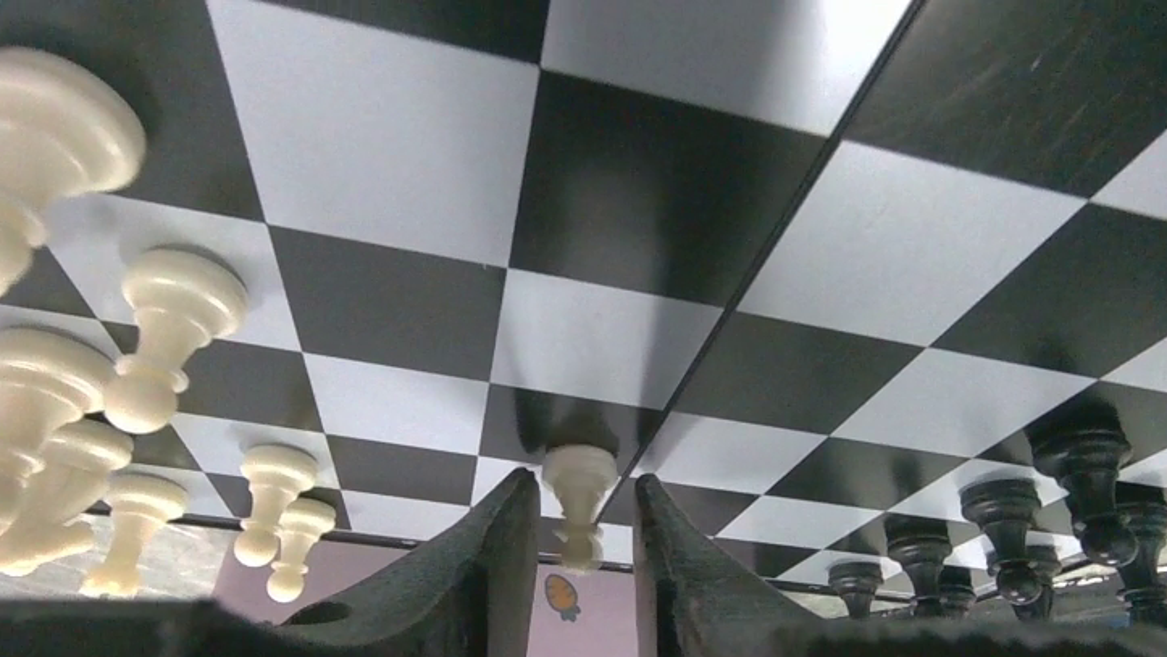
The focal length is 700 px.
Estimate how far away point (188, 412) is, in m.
0.139
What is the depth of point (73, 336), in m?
0.116
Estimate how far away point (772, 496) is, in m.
0.162
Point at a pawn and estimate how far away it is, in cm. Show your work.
Pixel: (186, 297)
Edges: (105, 406), (211, 260)
Size in pixels = sqrt((211 - 105)^2 + (406 - 260)^2) = 180 px
Physical size ≈ 2.4 cm
Depth = focal length * physical size / size in pixels = 700 * 2.4 / 180 = 9.3 cm
